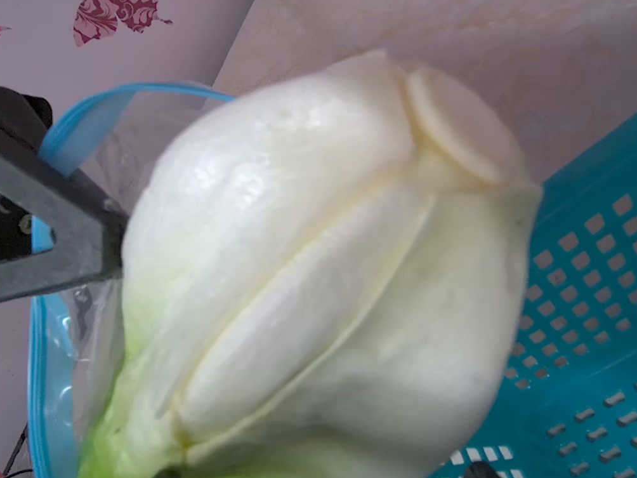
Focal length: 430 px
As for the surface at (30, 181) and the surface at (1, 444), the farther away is the surface at (1, 444).
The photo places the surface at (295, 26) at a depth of 55.3 cm.
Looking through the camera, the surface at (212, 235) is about 7.2 cm away.
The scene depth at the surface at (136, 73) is 65.2 cm.
